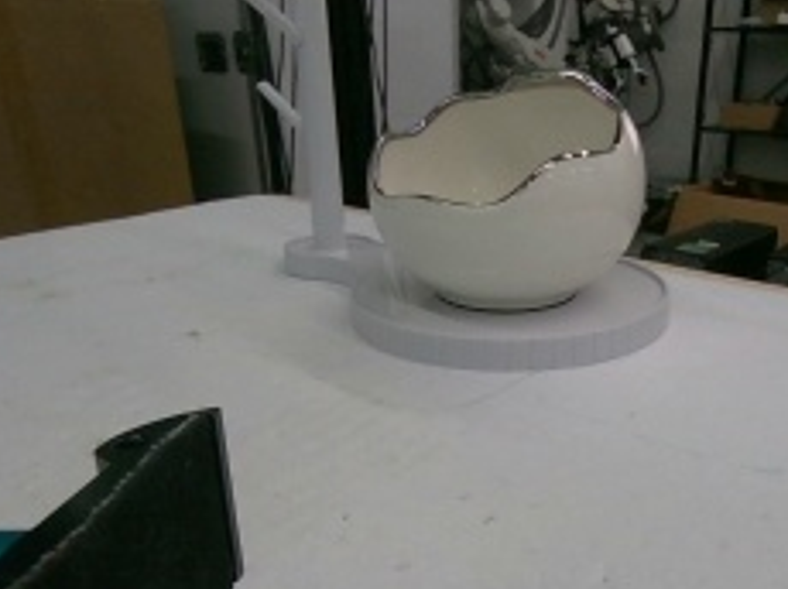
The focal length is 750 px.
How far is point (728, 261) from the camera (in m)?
1.69
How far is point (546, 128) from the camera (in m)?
0.39
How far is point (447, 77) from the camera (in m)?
2.62
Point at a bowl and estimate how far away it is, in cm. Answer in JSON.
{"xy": [529, 231], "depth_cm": 31.7}
